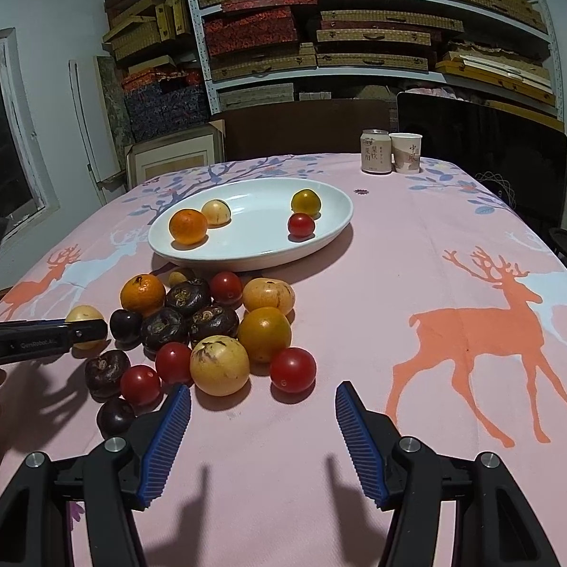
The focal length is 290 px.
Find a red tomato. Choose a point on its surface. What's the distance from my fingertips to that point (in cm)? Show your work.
Where the fingertips would meet: at (266, 393), depth ≈ 12.9 cm
Red tomato: at (292, 367), depth ≈ 17.5 cm
Forward = object depth − fingertip depth = 17.5 − 12.9 = 4.6 cm
Right of the fingertips ≈ 1.6 cm
Down from the fingertips ≈ -0.4 cm
Straight-line distance = √(forward² + right² + down²) = √(4.6² + 1.6² + (-0.4)²) = 4.9 cm
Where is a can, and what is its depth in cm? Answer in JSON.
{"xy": [374, 140], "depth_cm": 47.4}
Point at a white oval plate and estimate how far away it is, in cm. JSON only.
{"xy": [255, 241], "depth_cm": 33.7}
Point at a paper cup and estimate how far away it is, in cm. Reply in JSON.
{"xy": [406, 144], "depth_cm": 46.5}
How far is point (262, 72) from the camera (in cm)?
106.5
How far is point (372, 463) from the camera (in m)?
0.072
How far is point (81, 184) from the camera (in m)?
1.276
